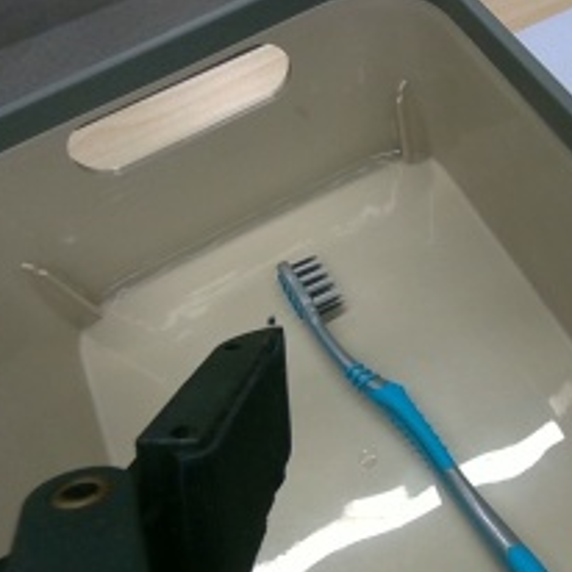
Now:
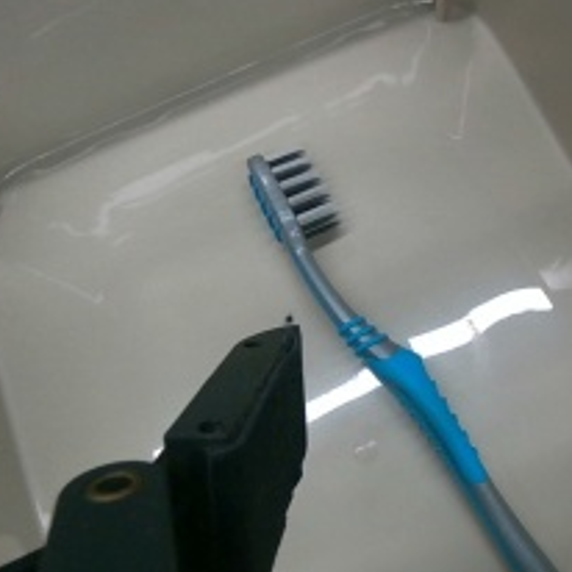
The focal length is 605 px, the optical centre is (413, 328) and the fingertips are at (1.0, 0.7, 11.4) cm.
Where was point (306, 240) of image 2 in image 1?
[320, 315]
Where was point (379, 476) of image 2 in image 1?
[376, 476]
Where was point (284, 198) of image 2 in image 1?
[303, 288]
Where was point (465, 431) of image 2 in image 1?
[437, 435]
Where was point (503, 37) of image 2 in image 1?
[453, 172]
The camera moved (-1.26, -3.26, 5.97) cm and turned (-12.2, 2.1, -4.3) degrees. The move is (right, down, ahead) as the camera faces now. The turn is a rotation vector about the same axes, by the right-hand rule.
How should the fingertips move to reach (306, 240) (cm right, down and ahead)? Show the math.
Match in image 1: (320, 315)
Lens distortion: small
With the camera's turn undone = (320, 315) rotated by (12.2, -2.1, 4.3) degrees = (300, 175)
Parallax in y = 175 − 240 = -65 px
Pixels from centre = 175 − 328 = -153 px
Depth = (focal length × move down − pixels from centre × move ahead) / parallax = (605 × (-3.26) − (-153) × 5.97) / (-65) = (-1972.3 − (-913.41)) / (-65) = -1058.89 / (-65) = 16.3 cm
Right of the camera = (x − centre x) × depth / focal length = (306 − 413) × 16.3 / 605 = -2.9 cm
Down from the camera = (y − centre y) × depth / focal length = (240 − 328) × 16.3 / 605 = -2.4 cm
From the fingertips = (right, down, depth) − fingertips = (-2.9, -2.4, 16.3) − (1.0, 0.7, 11.4) = (-3.9, -3.1, 4.9) cm
Would the fingertips close on that exact spot? no
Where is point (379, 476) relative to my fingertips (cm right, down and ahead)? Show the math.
Match in image 1: (376, 476)
Lens distortion: small
With the camera's turn undone = (376, 476) rotated by (12.2, -2.1, 4.3) degrees = (349, 341)
Parallax in y = 341 − 476 = -135 px
Pixels from centre = 341 − 328 = 13 px
Depth = (focal length × move down − pixels from centre × move ahead) / parallax = (605 × (-3.26) − 13 × 5.97) / (-135) = (-1972.3 − 77.61) / (-135) = -2049.91 / (-135) = 15.2 cm
Right of the camera = (x − centre x) × depth / focal length = (379 − 413) × 15.2 / 605 = -0.9 cm
Down from the camera = (y − centre y) × depth / focal length = (476 − 328) × 15.2 / 605 = 3.7 cm
From the fingertips = (right, down, depth) − fingertips = (-0.9, 3.7, 15.2) − (1.0, 0.7, 11.4) = (-1.9, 3.0, 3.8) cm
Would the fingertips close on that exact spot? no
